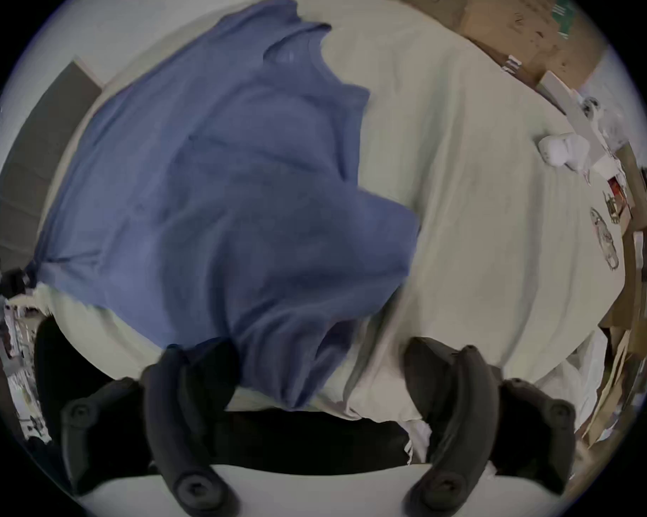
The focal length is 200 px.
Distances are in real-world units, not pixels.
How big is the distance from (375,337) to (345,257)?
44 mm

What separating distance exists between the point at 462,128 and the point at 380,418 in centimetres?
20.6

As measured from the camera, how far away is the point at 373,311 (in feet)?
0.32

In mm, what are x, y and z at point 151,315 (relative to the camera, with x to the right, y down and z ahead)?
(-121, 41, 104)

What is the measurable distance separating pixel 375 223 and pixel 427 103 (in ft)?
0.36

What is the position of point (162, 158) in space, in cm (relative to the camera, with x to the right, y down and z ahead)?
(-11.6, -7.2, 10.2)

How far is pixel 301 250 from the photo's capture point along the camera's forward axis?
0.341 ft

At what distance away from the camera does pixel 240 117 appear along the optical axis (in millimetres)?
104

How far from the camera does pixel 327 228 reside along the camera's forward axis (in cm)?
10.4

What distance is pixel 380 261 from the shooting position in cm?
10.3

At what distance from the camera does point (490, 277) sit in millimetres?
92

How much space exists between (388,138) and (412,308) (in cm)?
10.0

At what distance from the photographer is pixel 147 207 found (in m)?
0.10

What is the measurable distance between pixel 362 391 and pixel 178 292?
124mm

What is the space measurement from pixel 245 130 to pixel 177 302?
0.388 ft

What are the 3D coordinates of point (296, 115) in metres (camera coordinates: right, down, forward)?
(-0.017, -0.092, 0.107)

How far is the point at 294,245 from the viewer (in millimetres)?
104

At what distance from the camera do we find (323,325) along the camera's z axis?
9.6 centimetres
